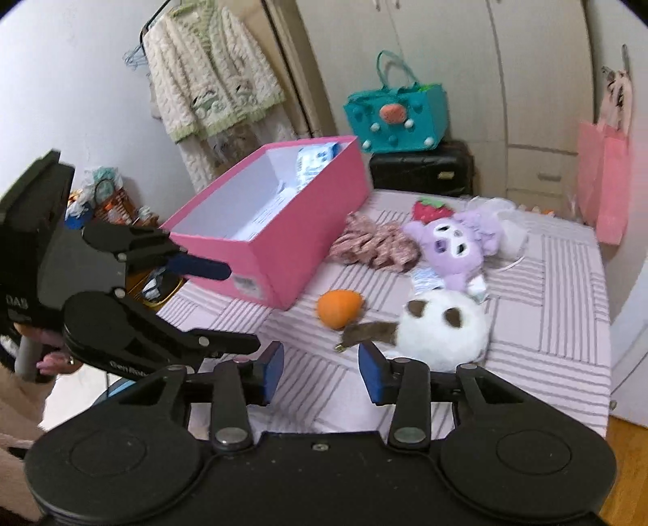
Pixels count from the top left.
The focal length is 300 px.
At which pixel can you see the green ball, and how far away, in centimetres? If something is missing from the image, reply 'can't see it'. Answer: can't see it
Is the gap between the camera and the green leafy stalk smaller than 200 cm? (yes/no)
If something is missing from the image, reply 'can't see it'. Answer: can't see it
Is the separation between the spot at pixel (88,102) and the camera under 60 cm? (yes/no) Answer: no
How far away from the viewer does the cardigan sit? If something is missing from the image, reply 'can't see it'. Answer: 94.5 cm.
